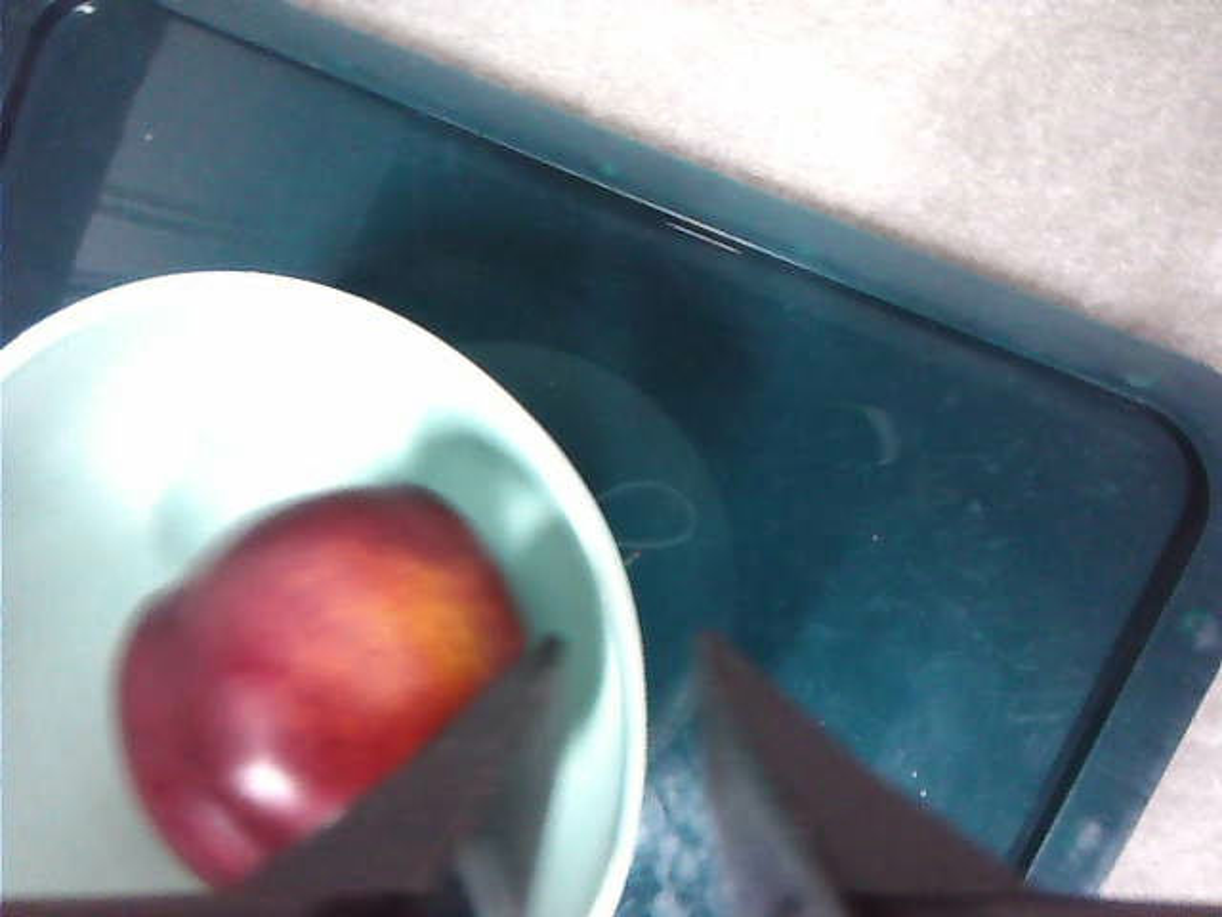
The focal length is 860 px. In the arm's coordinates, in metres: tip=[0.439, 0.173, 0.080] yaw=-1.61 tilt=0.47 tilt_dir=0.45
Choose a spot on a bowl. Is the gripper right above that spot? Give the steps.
Bowl: pixel (115, 383)
Where the gripper would land: (633, 662)
Error right in the picture: about -0.074 m
Error up in the picture: about 0.039 m
Picture right, in the arm's axes = (cos(yaw), sin(yaw)) = (cos(-1.61), sin(-1.61)) = (-0.039, -0.999)
Picture up, in the arm's axes = (-sin(yaw), cos(yaw)) = (0.999, -0.039)
Move = error right * picture right + error up * picture up = -0.074 * (-0.039, -0.999) + 0.039 * (0.999, -0.039) = (0.042, 0.072) m
Goal = tip + move = (0.439, 0.173) + (0.042, 0.072) = (0.481, 0.245) m
Length of the move = sqrt(0.042^2 + 0.072^2) = 0.083 m
Lined up (within 0.02 m)? 0.083 >= 0.02, so no
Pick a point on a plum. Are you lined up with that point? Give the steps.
Plum: pixel (316, 660)
Where the gripper would land: (633, 662)
Error right in the picture: about -0.039 m
Error up in the picture: about 0.001 m
Picture right, in the arm's axes = (cos(yaw), sin(yaw)) = (cos(-1.61), sin(-1.61)) = (-0.039, -0.999)
Picture up, in the arm's axes = (-sin(yaw), cos(yaw)) = (0.999, -0.039)
Move = error right * picture right + error up * picture up = -0.039 * (-0.039, -0.999) + 0.001 * (0.999, -0.039) = (0.003, 0.039) m
Goal = tip + move = (0.439, 0.173) + (0.003, 0.039) = (0.442, 0.212) m
Length of the move = sqrt(0.003^2 + 0.039^2) = 0.039 m
Lined up (within 0.02 m)? 0.039 >= 0.02, so no
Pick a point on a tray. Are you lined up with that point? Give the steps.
Tray: pixel (860, 480)
Where the gripper would land: (633, 662)
Error right in the picture: about 0.033 m
Error up in the picture: about 0.026 m
Picture right, in the arm's axes = (cos(yaw), sin(yaw)) = (cos(-1.61), sin(-1.61)) = (-0.039, -0.999)
Picture up, in the arm's axes = (-sin(yaw), cos(yaw)) = (0.999, -0.039)
Move = error right * picture right + error up * picture up = 0.033 * (-0.039, -0.999) + 0.026 * (0.999, -0.039) = (0.025, -0.034) m
Goal = tip + move = (0.439, 0.173) + (0.025, -0.034) = (0.464, 0.139) m
Length of the move = sqrt(0.025^2 + (-0.034)^2) = 0.042 m
Lined up (within 0.02 m)? 0.042 >= 0.02, so no
